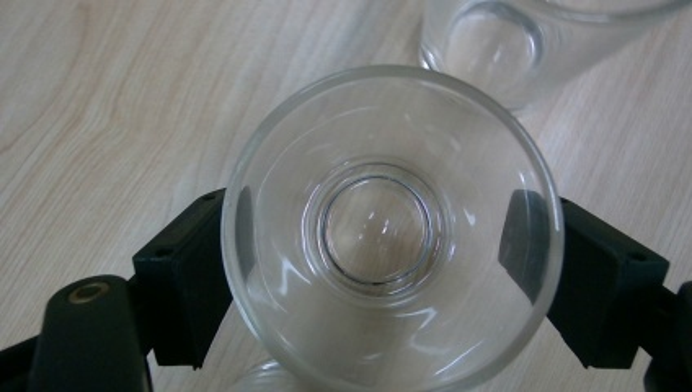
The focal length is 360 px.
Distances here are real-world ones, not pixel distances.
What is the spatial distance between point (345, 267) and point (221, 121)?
92mm

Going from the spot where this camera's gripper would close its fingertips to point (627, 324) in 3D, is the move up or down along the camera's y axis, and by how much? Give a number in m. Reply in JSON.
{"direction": "down", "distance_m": 0.018}

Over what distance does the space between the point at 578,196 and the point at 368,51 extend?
11.7cm

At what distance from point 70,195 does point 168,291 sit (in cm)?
14.6

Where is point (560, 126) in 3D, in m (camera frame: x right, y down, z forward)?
(0.097, -0.032, 0.160)

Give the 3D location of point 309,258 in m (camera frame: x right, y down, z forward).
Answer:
(-0.014, 0.024, 0.137)

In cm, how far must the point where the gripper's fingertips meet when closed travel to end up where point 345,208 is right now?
4.3

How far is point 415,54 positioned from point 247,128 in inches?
3.46

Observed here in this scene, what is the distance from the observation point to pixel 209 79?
6.86 inches

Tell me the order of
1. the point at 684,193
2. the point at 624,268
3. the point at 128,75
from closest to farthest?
the point at 624,268, the point at 684,193, the point at 128,75

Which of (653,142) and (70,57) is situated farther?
(70,57)

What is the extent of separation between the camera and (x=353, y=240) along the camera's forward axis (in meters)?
0.153

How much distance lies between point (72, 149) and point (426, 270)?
180mm

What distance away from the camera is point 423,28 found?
0.169 m

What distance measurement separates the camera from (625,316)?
0.069 meters

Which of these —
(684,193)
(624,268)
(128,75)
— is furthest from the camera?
(128,75)

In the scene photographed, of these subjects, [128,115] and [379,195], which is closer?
[379,195]

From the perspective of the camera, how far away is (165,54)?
17.7cm

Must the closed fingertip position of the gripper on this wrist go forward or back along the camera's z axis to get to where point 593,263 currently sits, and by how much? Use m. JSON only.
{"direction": "back", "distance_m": 0.041}

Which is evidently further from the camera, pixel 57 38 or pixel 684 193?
pixel 57 38

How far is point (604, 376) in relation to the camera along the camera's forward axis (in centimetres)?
14.6

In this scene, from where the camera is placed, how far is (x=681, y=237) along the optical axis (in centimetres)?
15.1

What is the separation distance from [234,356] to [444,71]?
0.162m

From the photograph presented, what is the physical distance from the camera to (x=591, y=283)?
0.073 meters

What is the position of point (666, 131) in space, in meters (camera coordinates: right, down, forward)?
(0.142, -0.029, 0.156)

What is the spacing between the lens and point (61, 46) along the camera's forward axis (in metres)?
0.182

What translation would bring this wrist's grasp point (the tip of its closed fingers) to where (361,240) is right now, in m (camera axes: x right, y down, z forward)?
(-0.003, 0.012, 0.039)
